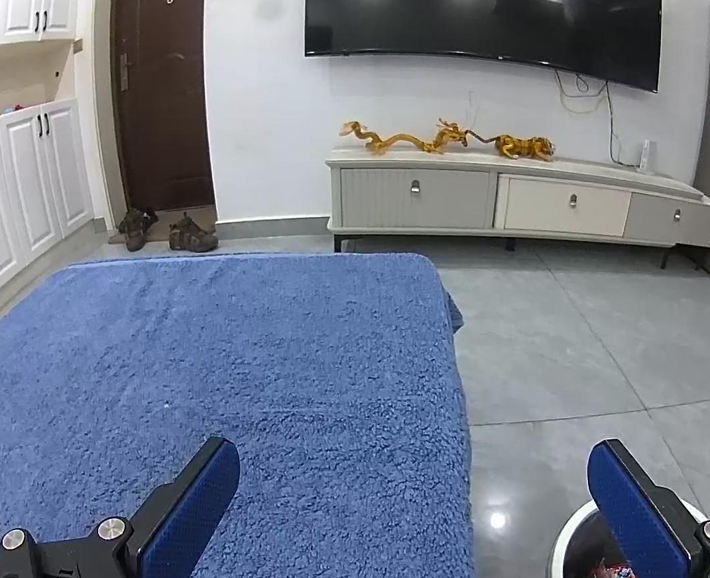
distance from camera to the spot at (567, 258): 163 cm
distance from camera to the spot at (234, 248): 186 cm
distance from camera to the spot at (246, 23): 148 cm
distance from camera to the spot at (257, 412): 28 cm
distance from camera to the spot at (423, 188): 148 cm
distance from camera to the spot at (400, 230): 157 cm
